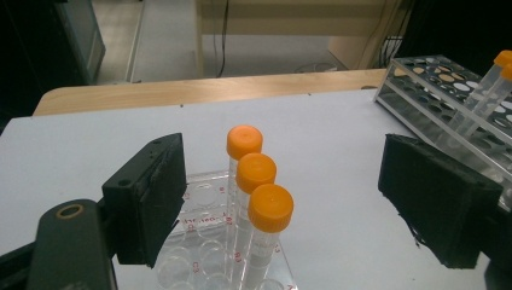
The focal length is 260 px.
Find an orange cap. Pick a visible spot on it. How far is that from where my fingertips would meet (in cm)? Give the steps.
Where the fingertips would meet: pixel (279, 149), depth ≈ 11.2 cm
Orange cap: pixel (271, 201), depth ≈ 12.1 cm
Forward = object depth − fingertip depth = 12.1 − 11.2 = 0.9 cm
Right of the fingertips ≈ -0.3 cm
Down from the fingertips ≈ 2.4 cm
Distance = √(forward² + right² + down²) = √(0.9² + (-0.3)² + 2.4²) = 2.6 cm
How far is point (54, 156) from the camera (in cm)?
28.0
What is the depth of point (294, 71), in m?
1.937
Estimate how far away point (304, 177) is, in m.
0.294
